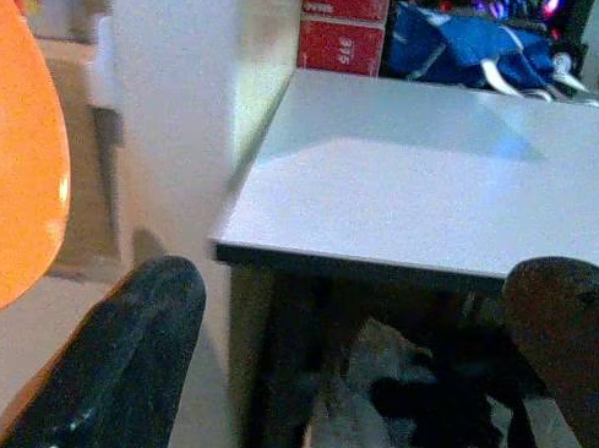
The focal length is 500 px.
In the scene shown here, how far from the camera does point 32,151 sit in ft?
0.895

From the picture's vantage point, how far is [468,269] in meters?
0.294

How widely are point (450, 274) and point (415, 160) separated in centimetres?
18.8

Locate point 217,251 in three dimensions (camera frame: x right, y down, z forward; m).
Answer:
(-0.049, 0.017, 0.300)

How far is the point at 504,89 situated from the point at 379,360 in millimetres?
530

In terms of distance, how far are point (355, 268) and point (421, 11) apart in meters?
0.746

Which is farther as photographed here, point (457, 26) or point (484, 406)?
point (457, 26)

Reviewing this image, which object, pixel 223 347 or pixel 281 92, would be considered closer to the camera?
pixel 223 347

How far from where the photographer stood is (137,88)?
1.244ft

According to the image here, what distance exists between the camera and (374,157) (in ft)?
1.494

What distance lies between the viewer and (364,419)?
61.3 cm

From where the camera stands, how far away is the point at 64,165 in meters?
0.276

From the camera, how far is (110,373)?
6.3cm

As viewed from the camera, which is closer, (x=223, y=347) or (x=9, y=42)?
(x=9, y=42)

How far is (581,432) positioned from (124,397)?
7.2 cm

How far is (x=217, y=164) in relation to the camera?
1.308 feet

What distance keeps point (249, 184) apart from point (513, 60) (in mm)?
738

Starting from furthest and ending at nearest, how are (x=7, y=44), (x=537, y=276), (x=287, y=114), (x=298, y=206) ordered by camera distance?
1. (x=287, y=114)
2. (x=298, y=206)
3. (x=7, y=44)
4. (x=537, y=276)

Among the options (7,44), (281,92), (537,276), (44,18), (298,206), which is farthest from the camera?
(281,92)

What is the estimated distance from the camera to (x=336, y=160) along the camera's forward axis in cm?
43.5

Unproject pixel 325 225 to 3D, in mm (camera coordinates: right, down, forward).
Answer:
(18, 1, 327)

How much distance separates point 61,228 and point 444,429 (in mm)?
551

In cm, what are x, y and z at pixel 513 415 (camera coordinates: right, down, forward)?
(31.7, 28.3, 70.1)
